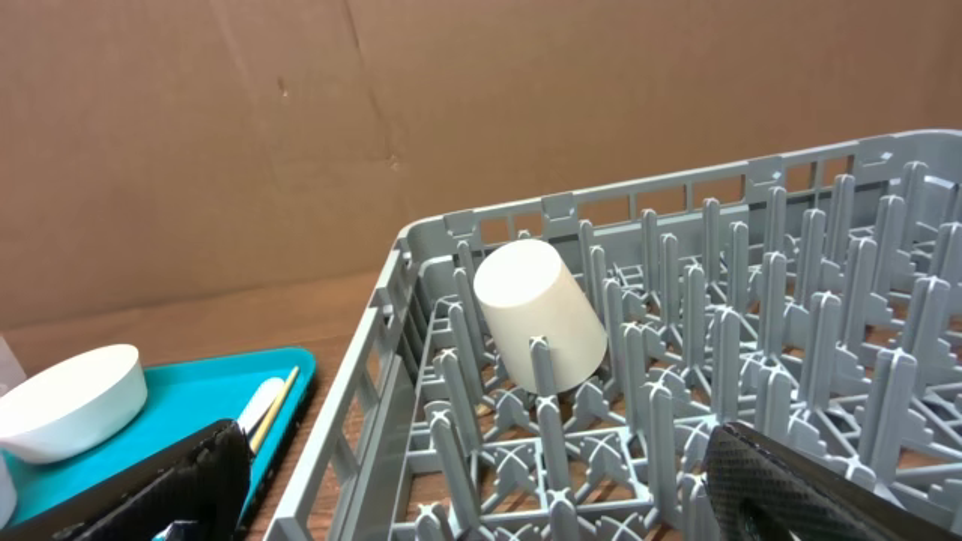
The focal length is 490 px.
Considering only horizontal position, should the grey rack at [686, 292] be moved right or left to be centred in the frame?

left

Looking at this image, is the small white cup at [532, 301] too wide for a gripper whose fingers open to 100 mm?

no

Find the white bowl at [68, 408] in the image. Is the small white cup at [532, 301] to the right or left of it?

right

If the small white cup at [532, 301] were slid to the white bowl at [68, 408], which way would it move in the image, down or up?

down

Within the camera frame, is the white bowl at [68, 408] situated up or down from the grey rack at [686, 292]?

down

